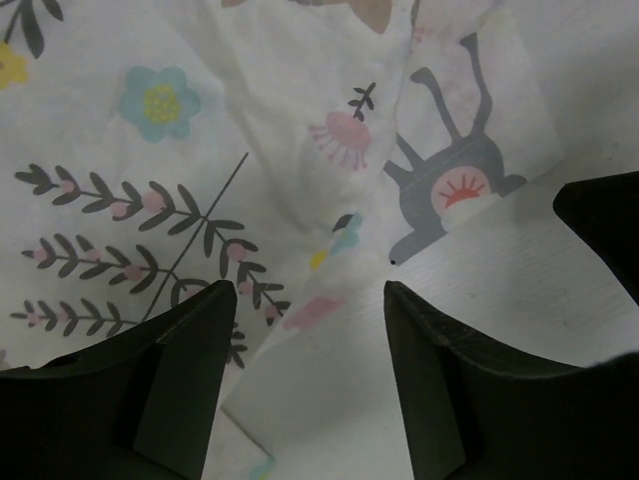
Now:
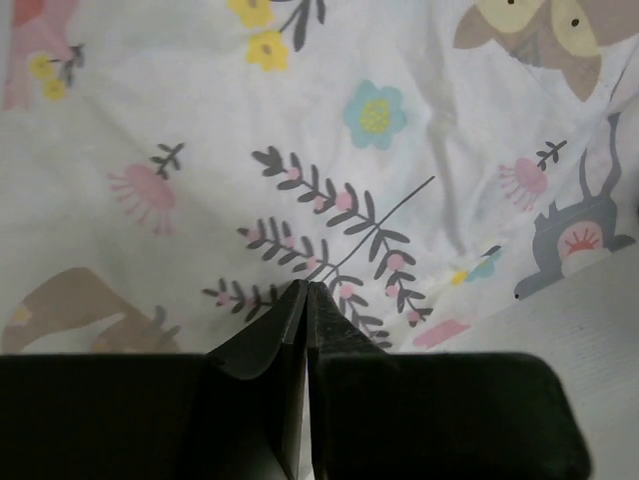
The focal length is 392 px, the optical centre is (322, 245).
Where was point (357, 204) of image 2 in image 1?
[172, 201]
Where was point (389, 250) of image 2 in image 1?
[225, 240]
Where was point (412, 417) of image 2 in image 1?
on the gripper
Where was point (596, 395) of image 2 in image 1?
hidden
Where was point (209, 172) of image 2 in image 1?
out of view
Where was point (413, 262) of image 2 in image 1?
[255, 248]
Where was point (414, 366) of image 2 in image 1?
on the gripper
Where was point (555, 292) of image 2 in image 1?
[440, 250]
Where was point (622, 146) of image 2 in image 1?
[489, 71]
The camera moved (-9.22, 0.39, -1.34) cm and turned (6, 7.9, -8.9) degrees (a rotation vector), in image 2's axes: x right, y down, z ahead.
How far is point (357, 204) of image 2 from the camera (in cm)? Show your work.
Same point in image 1: (172, 201)
Lens distortion: small
Without the rotation = (172, 201) rotated by (-6, -7.9, 8.9) degrees = (114, 212)
Parallax in x = 114 − 357 = -243 px
Pixels from centre = 114 − 322 = -208 px
Depth = (focal length × move right − pixels from centre × move ahead) / parallax = (392 × (-9.22) − (-208) × (-1.34)) / (-243) = (-3614.24 − 278.72) / (-243) = -3892.96 / (-243) = 16.0 cm
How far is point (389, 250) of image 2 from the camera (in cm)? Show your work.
Same point in image 1: (225, 240)
Lens distortion: small
Without the rotation = (225, 240) rotated by (-6, -7.9, 8.9) degrees = (164, 262)
Parallax in x = 164 − 389 = -225 px
Pixels from centre = 164 − 322 = -158 px
Depth = (focal length × move right − pixels from centre × move ahead) / parallax = (392 × (-9.22) − (-158) × (-1.34)) / (-225) = (-3614.24 − 211.72) / (-225) = -3825.96 / (-225) = 17.0 cm
